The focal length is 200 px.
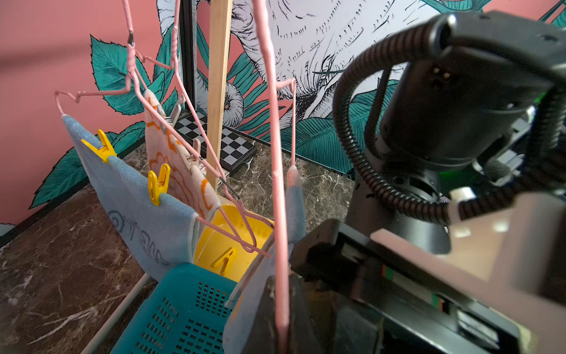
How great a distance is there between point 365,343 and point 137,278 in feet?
1.488

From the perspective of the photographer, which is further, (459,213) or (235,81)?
(235,81)

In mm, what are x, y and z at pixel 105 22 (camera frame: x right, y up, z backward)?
(-396, 321, -453)

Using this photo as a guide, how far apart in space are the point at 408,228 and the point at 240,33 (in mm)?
745

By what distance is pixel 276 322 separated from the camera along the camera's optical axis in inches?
2.63

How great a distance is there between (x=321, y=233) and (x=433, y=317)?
55 millimetres

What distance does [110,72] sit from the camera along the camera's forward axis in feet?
1.645

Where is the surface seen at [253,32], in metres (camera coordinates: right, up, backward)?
(-0.081, 0.427, -0.647)

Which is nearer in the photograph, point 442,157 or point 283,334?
point 283,334

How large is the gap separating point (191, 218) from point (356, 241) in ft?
0.727

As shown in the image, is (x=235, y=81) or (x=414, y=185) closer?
(x=414, y=185)

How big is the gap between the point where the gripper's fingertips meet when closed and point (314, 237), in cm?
2.7

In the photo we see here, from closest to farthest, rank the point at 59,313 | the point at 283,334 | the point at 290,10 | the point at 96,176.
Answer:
the point at 283,334
the point at 96,176
the point at 59,313
the point at 290,10

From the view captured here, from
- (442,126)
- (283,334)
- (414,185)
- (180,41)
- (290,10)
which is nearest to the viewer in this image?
(283,334)

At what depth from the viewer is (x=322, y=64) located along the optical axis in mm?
634

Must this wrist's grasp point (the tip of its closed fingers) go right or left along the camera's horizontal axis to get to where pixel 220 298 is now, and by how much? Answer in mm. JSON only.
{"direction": "left", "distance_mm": 97}

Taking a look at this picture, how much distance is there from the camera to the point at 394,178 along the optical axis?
12.3 cm

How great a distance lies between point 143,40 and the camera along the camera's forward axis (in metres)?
0.559

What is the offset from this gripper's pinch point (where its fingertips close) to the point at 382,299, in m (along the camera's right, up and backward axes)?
(0.043, 0.001, 0.013)

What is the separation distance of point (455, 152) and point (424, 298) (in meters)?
0.070

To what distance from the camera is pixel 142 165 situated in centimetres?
55.7

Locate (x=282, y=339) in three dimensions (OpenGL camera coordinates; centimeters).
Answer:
(0.2, -5.1, -6.5)

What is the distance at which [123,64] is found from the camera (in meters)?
0.530

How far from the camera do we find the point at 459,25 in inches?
2.49

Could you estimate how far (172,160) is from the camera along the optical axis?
0.323 metres

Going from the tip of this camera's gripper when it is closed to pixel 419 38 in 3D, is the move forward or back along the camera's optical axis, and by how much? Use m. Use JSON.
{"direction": "back", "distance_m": 0.032}

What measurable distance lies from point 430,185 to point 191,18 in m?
0.816
